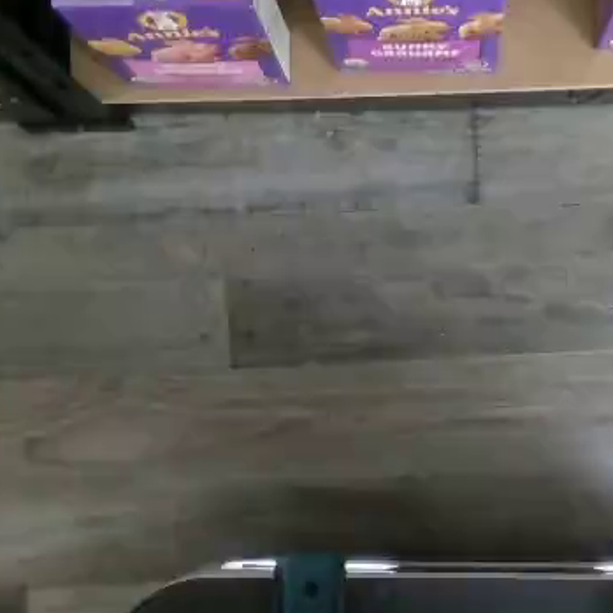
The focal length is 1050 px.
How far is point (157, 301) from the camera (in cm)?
99.6
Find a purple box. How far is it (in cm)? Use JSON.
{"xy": [167, 30], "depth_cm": 77.1}
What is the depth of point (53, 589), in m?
0.995
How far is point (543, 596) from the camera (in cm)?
65.8
